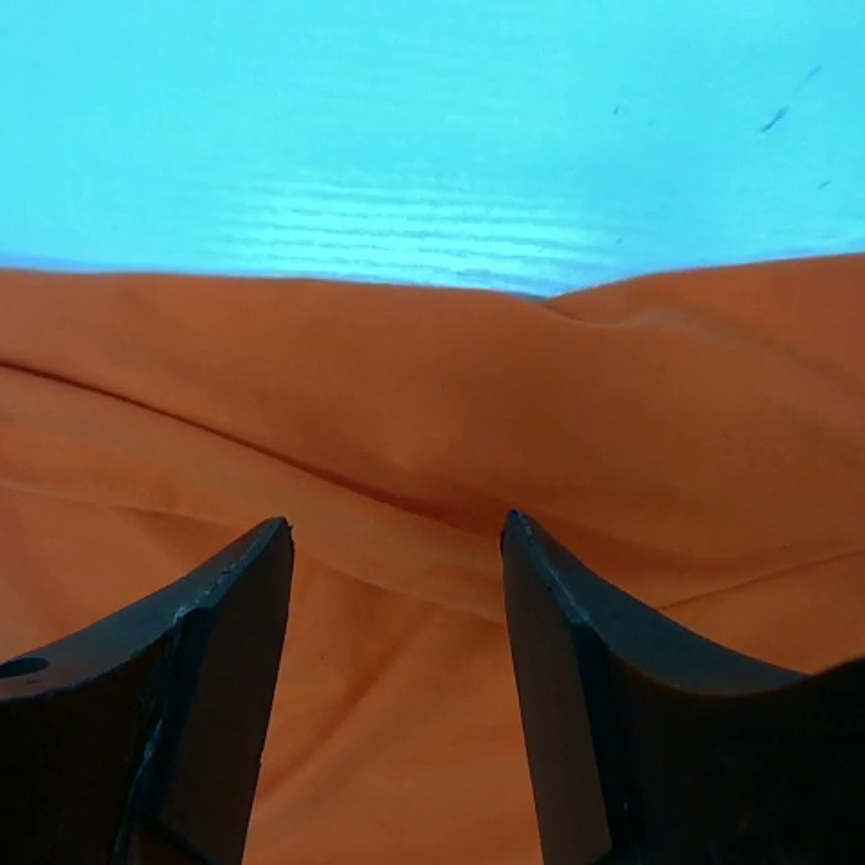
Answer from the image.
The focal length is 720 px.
(1) How far off are the gripper fingertips from the orange cloth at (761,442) (inches)? Leave out the unit.
Solution: 3.7
